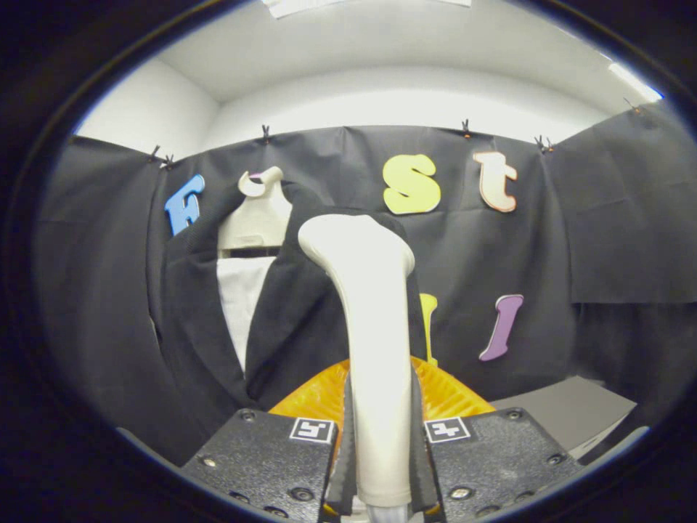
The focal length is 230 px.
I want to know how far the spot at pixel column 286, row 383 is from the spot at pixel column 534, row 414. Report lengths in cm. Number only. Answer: 54.1
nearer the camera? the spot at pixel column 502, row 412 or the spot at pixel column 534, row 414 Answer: spot at pixel column 502, row 412
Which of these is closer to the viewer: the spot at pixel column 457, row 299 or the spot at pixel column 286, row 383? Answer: spot at pixel column 286, row 383
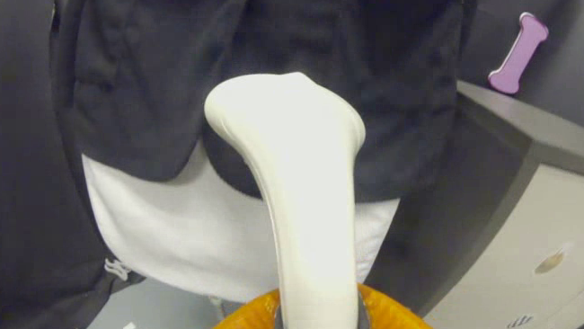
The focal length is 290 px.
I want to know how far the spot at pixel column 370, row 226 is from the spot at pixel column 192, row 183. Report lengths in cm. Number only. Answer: 16.5
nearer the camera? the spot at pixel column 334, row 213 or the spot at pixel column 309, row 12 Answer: spot at pixel column 334, row 213
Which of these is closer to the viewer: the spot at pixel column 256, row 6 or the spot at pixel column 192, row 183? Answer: spot at pixel column 256, row 6
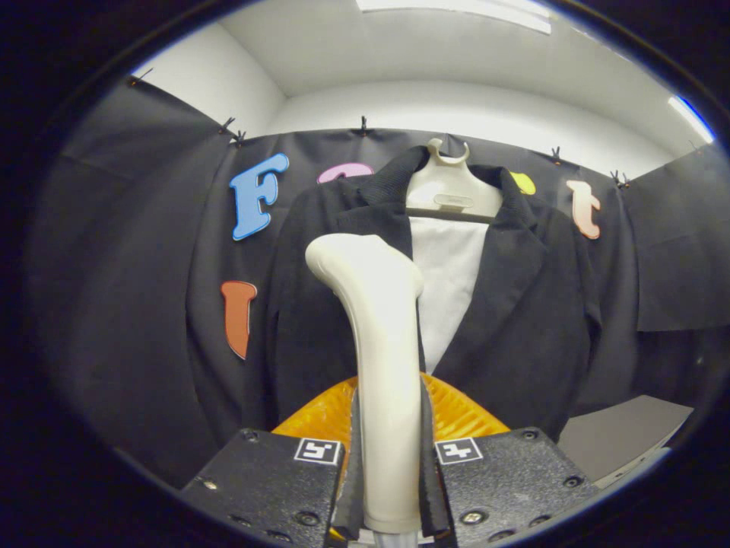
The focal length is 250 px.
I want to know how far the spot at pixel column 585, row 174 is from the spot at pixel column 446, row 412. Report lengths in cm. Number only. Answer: 121.1
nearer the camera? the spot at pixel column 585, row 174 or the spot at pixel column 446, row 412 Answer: spot at pixel column 446, row 412
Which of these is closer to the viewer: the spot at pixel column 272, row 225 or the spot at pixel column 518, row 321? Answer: spot at pixel column 518, row 321
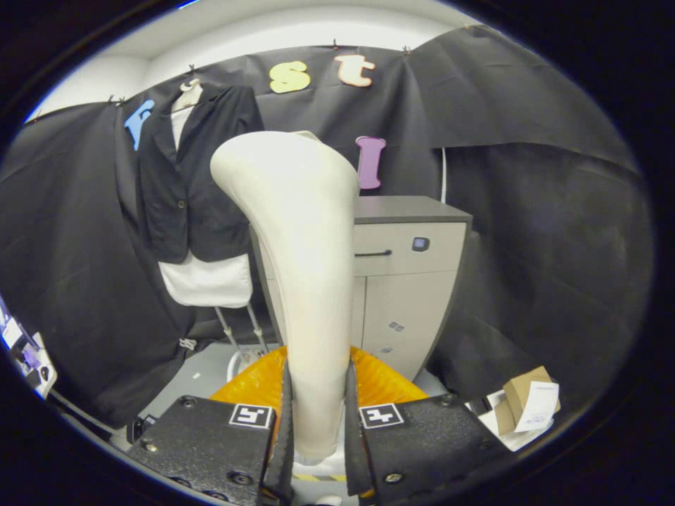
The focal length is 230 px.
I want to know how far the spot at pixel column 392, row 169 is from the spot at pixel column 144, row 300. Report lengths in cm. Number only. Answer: 166.4
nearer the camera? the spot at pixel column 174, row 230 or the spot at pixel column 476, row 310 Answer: spot at pixel column 174, row 230
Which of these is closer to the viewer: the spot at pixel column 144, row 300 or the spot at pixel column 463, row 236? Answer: spot at pixel column 463, row 236
